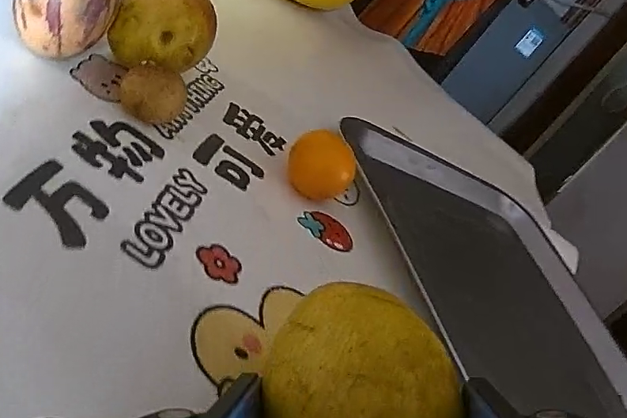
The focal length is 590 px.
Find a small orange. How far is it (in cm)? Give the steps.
Pixel: (322, 164)
Endpoints: (321, 128), (321, 201)
Size in the image = 201 - 128 = 73 px
Physical size ≈ 3.5 cm
Depth = focal length × physical size / size in the image = 590 × 3.5 / 73 = 28.3 cm
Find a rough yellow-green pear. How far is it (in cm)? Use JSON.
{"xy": [366, 404], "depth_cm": 13.0}
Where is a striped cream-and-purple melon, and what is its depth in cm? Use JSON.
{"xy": [66, 4], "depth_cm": 19.6}
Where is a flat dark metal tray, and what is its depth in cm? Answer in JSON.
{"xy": [485, 269], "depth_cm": 36.4}
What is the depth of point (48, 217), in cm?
16.6
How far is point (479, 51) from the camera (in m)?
1.904
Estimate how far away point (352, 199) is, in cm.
31.9
